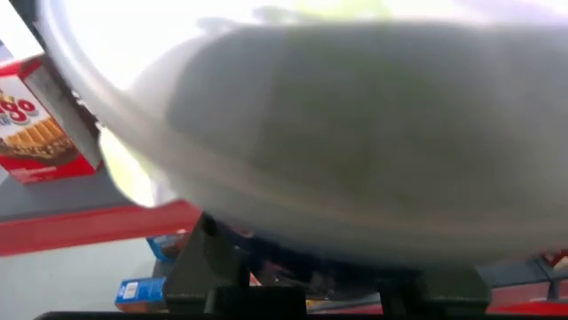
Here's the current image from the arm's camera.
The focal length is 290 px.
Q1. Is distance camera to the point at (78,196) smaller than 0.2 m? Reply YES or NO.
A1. NO.

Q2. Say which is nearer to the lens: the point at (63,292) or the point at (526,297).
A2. The point at (526,297).

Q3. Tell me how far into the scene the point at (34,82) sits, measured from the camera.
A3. About 0.285 m.

